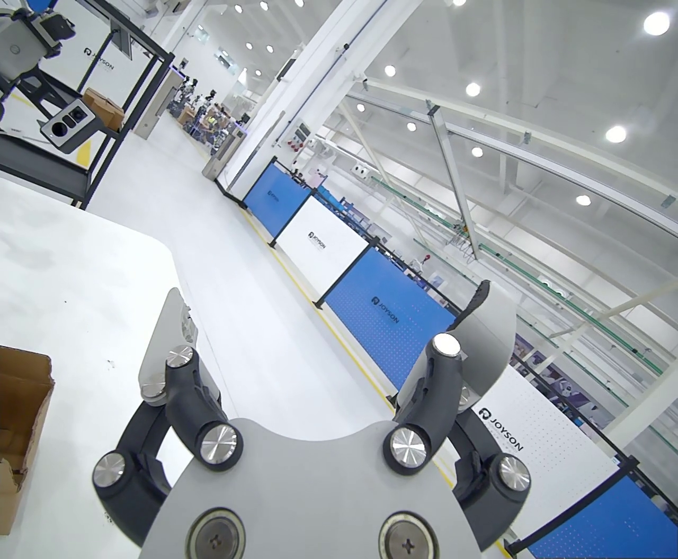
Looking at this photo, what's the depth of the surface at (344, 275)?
222.2 cm
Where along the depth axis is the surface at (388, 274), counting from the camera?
199.7 cm
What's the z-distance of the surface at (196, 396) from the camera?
7.5 cm
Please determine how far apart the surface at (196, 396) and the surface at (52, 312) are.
39.3 cm
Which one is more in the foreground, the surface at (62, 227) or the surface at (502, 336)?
the surface at (502, 336)
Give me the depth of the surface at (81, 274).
38.6 cm
